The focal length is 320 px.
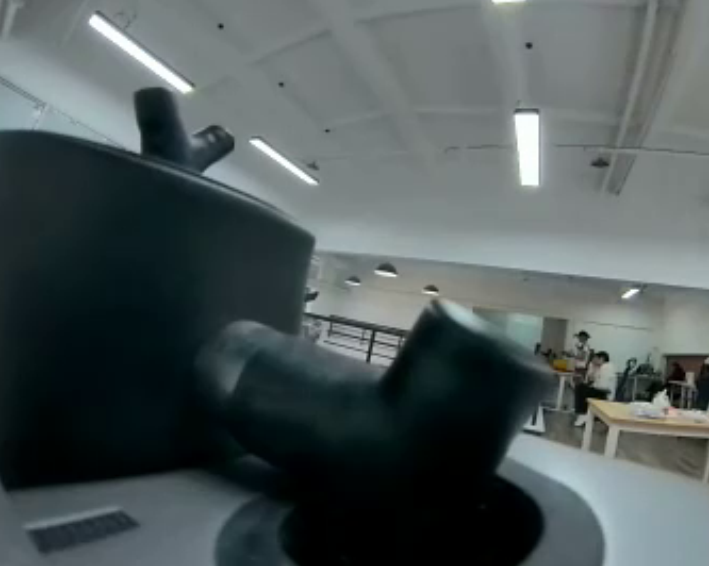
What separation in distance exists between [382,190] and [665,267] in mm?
4945

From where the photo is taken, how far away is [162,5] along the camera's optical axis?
291.8cm

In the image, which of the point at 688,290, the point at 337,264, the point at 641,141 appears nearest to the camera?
the point at 641,141

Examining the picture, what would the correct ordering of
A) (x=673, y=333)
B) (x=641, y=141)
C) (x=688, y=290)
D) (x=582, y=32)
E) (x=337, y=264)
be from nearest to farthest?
1. (x=582, y=32)
2. (x=641, y=141)
3. (x=688, y=290)
4. (x=673, y=333)
5. (x=337, y=264)

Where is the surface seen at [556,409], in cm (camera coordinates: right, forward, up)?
(367.7, 506.5, -245.6)

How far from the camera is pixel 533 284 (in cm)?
592.7

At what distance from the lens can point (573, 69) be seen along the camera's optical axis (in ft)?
7.667

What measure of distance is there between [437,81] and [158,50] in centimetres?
397.0

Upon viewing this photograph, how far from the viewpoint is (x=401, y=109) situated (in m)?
4.023

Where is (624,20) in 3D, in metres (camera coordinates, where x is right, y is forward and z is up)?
(2.146, 1.578, 2.212)

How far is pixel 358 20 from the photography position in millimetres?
2781

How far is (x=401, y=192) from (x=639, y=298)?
5298 mm

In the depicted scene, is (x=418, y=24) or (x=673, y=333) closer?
(x=418, y=24)

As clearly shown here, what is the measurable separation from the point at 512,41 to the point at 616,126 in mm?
1690

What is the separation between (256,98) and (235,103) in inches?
18.21

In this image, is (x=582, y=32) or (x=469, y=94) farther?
(x=469, y=94)

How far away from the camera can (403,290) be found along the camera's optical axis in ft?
23.246

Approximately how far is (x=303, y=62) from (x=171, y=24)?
1.828 m

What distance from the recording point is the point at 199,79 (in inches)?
170.21

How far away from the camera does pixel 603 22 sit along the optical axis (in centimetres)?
170.8

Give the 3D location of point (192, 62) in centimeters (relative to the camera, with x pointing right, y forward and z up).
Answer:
(-244.9, 394.5, 307.9)

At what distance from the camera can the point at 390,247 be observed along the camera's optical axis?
5.629m

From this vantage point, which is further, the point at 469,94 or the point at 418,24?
the point at 469,94
